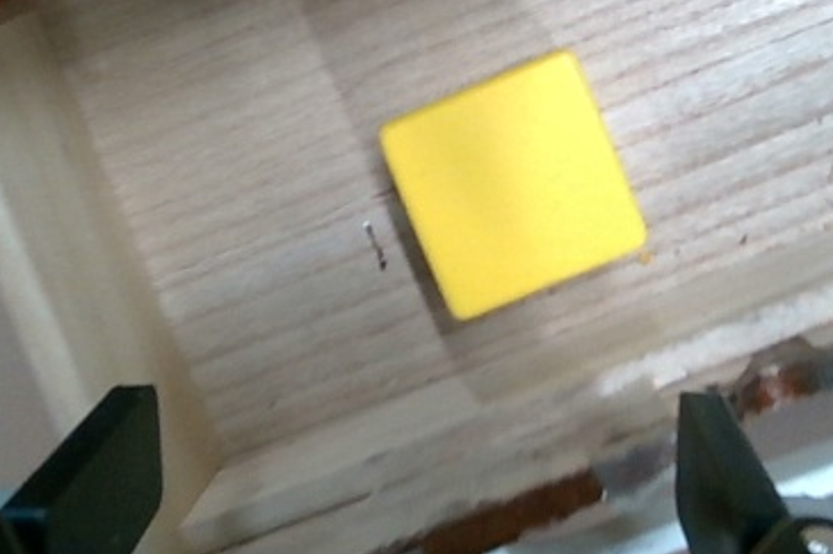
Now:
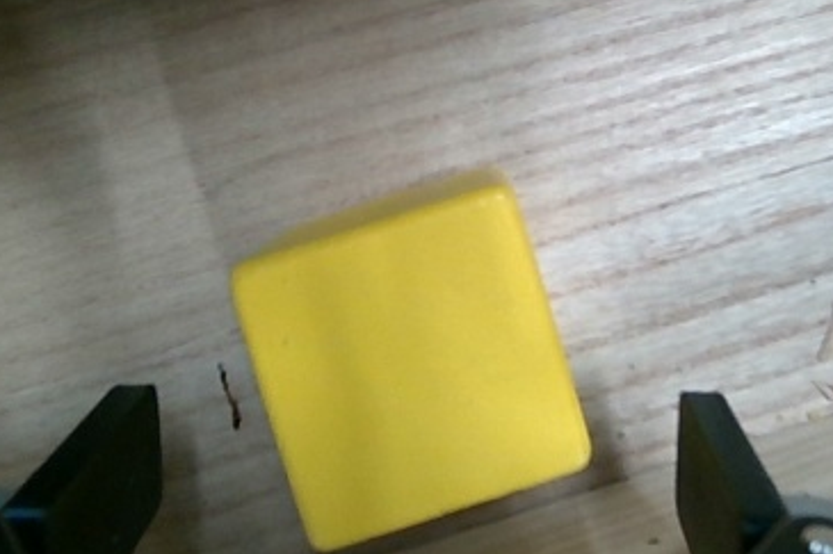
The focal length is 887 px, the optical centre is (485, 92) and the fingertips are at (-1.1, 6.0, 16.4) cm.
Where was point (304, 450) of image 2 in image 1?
[444, 248]
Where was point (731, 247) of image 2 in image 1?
[751, 99]
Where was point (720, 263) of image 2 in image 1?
[743, 112]
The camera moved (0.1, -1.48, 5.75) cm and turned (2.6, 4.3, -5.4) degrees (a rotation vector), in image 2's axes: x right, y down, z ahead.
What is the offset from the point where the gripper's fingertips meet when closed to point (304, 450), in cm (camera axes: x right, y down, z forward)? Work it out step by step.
Same point in image 1: (444, 248)
Lens distortion: small
With the camera's turn undone = (444, 248) rotated by (-2.6, -4.3, 5.4) degrees = (360, 283)
Shift in y = 283 - 450 = -167 px
Pixels from centre = 283 - 92 = 191 px
Depth = (focal length * move down - pixels from centre * move ahead) / shift = (887 * (-1.48) - 191 * 5.75) / (-167) = (-1312.76 - 1098.25) / (-167) = -2411.01 / (-167) = 14.4 cm
Right of the camera = (x - centre x) * depth / focal length = (304 - 485) * 14.4 / 887 = -2.9 cm
Down from the camera = (y - centre y) * depth / focal length = (450 - 92) * 14.4 / 887 = 5.8 cm
From the fingertips = (right, down, depth) - fingertips = (-2.9, 5.8, 14.4) - (-1.1, 6.0, 16.4) = (-1.8, -0.2, -2.0) cm
Is that point where the fingertips would close? yes
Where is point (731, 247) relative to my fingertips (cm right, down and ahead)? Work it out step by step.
Same point in image 1: (751, 99)
Lens distortion: small
With the camera's turn undone = (751, 99) rotated by (-2.6, -4.3, 5.4) degrees = (677, 160)
Shift in y = 160 - 247 = -87 px
Pixels from centre = 160 - 92 = 68 px
Depth = (focal length * move down - pixels from centre * move ahead) / shift = (887 * (-1.48) - 68 * 5.75) / (-87) = (-1312.76 - 391) / (-87) = -1703.76 / (-87) = 19.6 cm
Right of the camera = (x - centre x) * depth / focal length = (731 - 485) * 19.6 / 887 = 5.4 cm
Down from the camera = (y - centre y) * depth / focal length = (247 - 92) * 19.6 / 887 = 3.4 cm
From the fingertips = (right, down, depth) - fingertips = (5.4, 3.4, 19.6) - (-1.1, 6.0, 16.4) = (6.5, -2.6, 3.2) cm
Is that point where the fingertips would close? no
